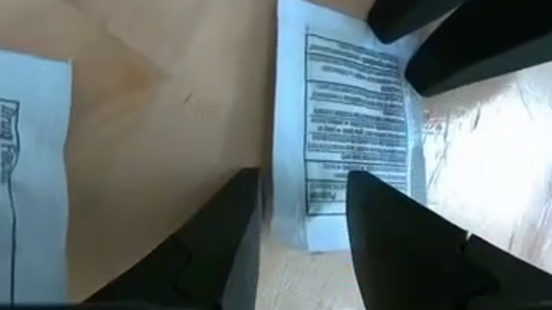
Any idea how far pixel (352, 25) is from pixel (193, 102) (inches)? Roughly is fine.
Looks like 2in.
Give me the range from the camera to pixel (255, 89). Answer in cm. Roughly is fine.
That's 10cm.
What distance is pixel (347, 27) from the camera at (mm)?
Roughly 116mm.
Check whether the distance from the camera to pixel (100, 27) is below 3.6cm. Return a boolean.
False
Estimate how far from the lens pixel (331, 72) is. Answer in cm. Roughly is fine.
Pixel (331, 72) sits about 11cm away.
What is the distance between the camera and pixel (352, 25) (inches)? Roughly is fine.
It's about 5in away.
